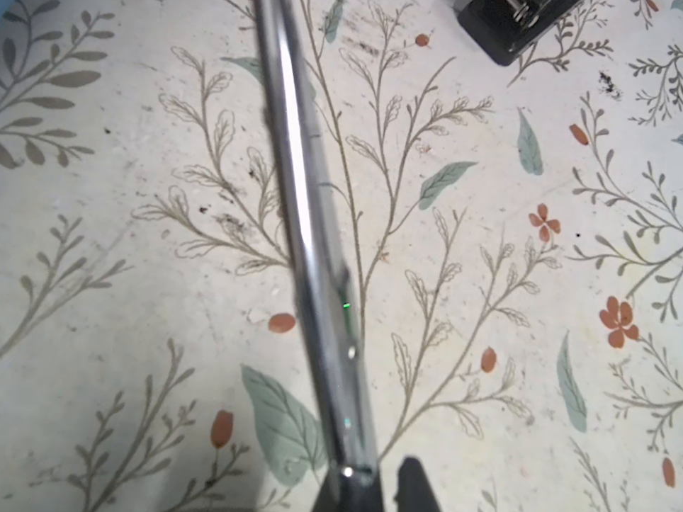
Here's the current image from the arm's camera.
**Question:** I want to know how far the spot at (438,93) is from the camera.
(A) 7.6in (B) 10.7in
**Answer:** (A) 7.6in

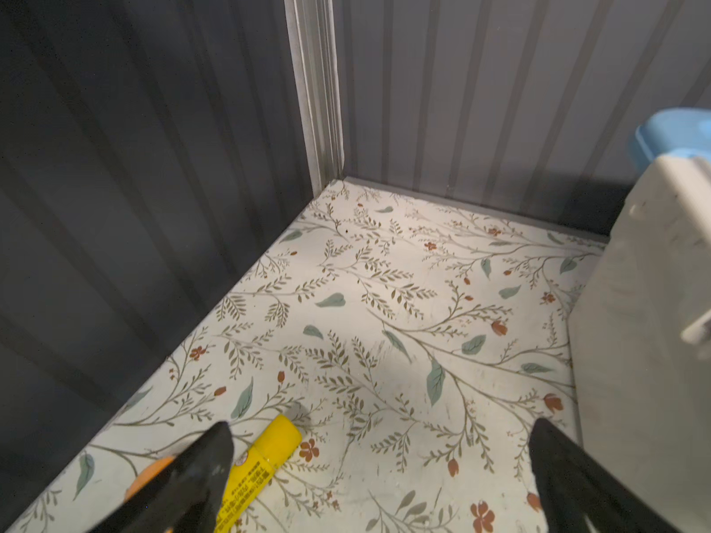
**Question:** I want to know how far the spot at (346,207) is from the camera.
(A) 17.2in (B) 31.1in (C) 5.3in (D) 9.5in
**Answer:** (A) 17.2in

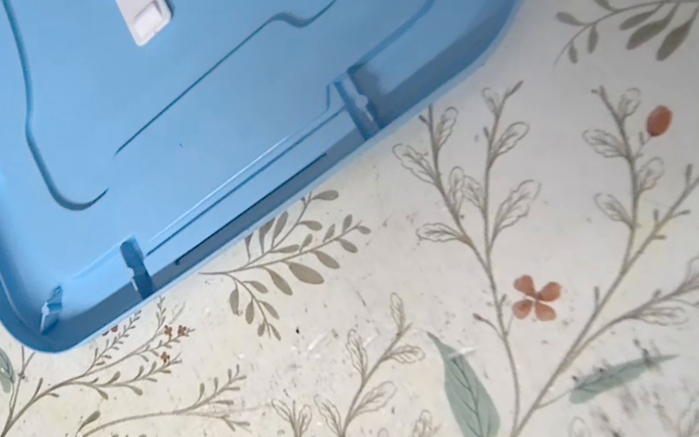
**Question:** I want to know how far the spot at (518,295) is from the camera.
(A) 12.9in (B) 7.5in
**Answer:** (B) 7.5in

